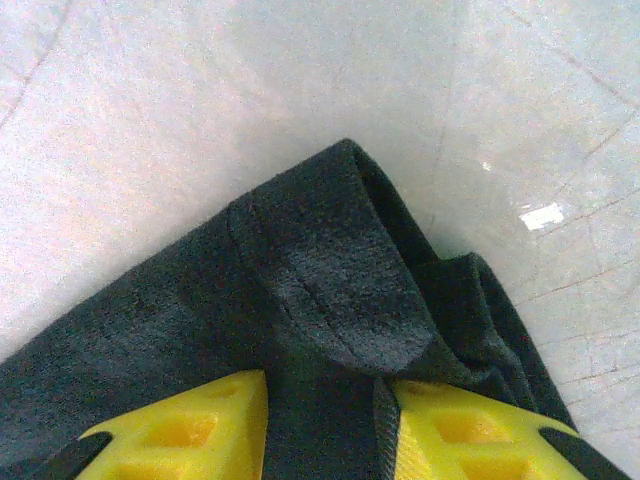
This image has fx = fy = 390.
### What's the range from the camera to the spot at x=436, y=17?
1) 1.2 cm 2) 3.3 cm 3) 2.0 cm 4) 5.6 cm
4

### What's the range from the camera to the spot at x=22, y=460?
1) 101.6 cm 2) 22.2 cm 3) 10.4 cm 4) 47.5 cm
3

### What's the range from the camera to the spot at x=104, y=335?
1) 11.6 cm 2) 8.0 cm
2

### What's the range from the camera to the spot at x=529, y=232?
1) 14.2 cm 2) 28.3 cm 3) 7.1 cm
3

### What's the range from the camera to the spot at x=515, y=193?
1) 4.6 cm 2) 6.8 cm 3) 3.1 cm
2

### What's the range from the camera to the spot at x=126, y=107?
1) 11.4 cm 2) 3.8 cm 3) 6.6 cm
3

